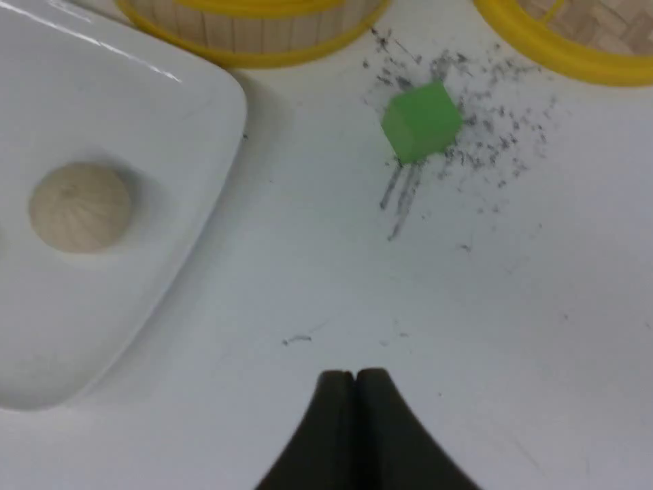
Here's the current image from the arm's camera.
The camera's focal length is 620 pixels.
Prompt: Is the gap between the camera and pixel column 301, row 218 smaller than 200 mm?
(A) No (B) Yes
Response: A

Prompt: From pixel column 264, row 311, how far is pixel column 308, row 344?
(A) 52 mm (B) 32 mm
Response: B

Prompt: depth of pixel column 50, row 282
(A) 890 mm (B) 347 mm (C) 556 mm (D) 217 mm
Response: B

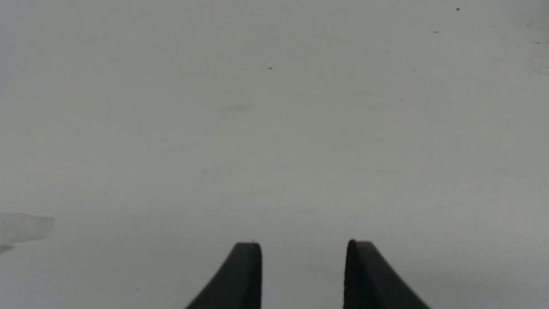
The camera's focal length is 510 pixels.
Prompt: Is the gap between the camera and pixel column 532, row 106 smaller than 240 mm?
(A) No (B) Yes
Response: A

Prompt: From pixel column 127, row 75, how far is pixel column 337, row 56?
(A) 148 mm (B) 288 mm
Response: A

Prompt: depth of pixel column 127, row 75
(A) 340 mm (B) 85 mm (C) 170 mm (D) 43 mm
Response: A

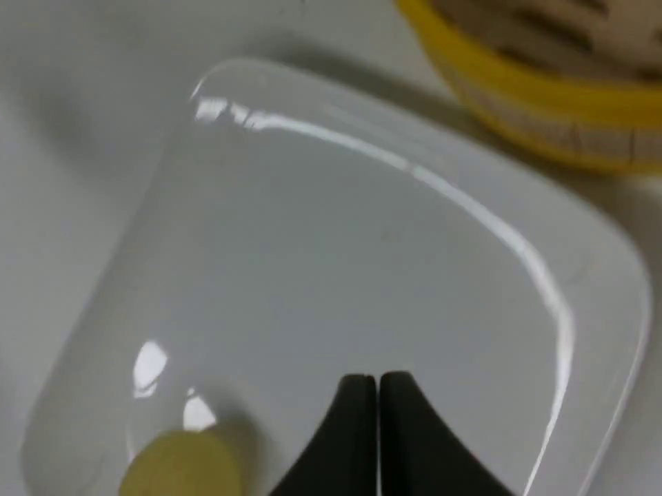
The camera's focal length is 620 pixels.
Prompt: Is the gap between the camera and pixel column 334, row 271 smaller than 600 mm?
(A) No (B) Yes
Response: B

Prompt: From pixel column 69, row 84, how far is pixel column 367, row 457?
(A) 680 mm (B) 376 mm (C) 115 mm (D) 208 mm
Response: B

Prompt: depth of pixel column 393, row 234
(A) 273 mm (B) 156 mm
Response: A

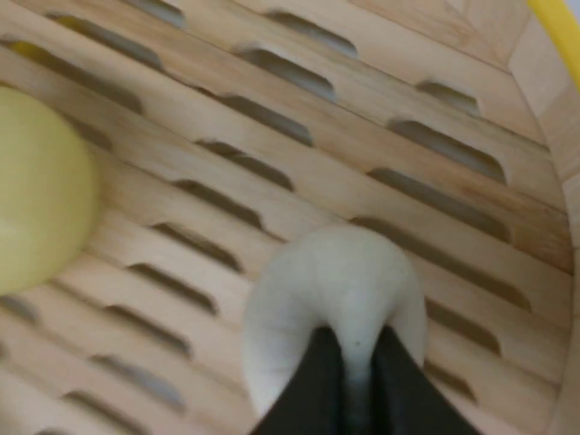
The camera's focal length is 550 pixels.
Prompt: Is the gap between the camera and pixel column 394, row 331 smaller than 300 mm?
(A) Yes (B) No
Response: A

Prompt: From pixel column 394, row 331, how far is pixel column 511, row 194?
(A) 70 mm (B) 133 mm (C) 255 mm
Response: A

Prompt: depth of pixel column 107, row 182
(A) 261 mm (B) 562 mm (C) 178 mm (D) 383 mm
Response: C

